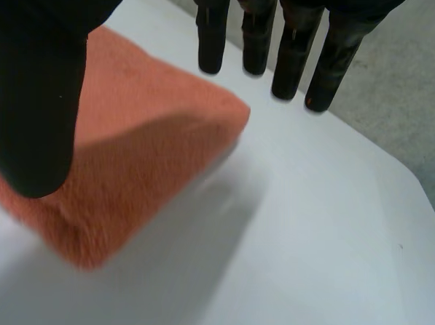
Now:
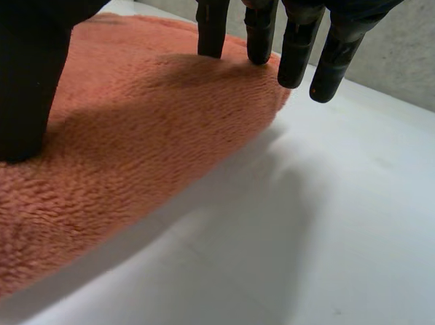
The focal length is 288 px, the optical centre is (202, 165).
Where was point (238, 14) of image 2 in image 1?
out of view
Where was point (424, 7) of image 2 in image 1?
out of view
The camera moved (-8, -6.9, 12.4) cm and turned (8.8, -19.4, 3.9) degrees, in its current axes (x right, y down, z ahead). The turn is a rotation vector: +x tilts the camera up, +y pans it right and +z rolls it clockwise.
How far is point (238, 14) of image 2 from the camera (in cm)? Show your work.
Match in image 1: out of view, so can't triangulate
Depth by eye ≈ 65.4 cm
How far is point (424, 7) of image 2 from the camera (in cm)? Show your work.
Match in image 1: out of view, so can't triangulate
Depth by eye ≈ 45.3 cm
